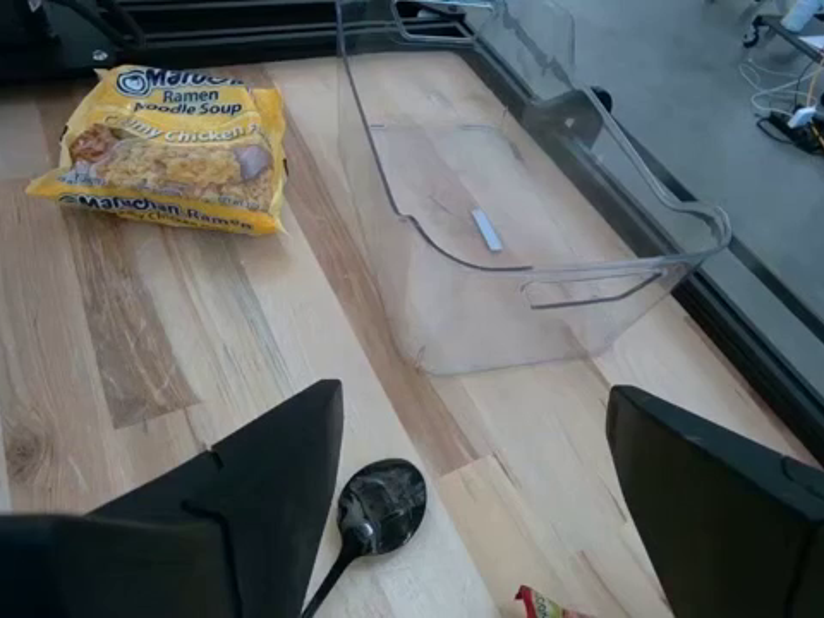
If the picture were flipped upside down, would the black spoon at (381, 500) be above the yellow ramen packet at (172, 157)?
yes
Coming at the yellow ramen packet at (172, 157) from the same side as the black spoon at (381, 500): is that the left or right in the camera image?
right
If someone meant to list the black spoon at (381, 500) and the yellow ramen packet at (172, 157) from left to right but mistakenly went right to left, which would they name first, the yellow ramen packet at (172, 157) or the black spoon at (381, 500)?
the black spoon
